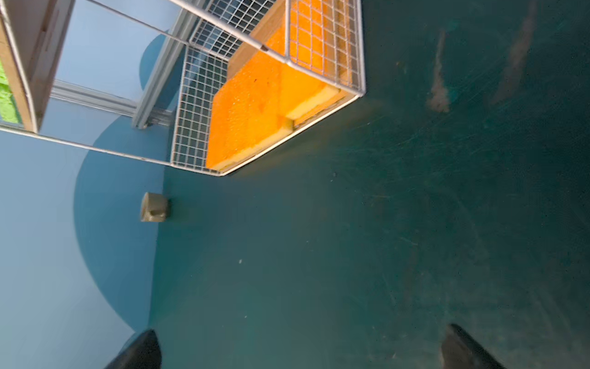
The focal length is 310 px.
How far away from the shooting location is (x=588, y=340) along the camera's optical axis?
138 mm

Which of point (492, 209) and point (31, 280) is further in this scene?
point (31, 280)

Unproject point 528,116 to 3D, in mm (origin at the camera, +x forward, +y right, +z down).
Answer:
(164, 125, -34)

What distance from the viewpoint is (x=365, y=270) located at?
240 millimetres

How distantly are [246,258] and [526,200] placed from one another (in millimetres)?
307

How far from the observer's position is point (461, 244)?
18.5 centimetres

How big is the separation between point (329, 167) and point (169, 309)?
512 mm

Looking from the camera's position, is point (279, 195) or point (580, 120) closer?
point (580, 120)

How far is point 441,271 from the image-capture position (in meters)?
0.193

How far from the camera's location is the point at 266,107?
0.336 metres

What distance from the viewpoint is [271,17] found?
40.7cm

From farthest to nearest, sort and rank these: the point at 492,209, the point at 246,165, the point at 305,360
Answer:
the point at 246,165, the point at 305,360, the point at 492,209

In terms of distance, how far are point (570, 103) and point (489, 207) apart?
0.061m

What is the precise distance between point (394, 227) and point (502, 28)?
0.439 feet

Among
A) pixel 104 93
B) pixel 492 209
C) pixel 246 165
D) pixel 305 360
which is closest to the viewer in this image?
pixel 492 209

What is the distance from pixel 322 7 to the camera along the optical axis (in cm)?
25.5

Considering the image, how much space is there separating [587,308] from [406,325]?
3.71 inches

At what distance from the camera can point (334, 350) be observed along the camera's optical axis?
10.04 inches

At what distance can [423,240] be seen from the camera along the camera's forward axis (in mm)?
204

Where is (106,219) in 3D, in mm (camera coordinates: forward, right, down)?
(812, -491, 83)

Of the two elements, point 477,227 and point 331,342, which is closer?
point 477,227

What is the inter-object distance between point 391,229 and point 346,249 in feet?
0.158

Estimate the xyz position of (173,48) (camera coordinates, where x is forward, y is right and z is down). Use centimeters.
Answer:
(62.9, -25.2, -26.7)
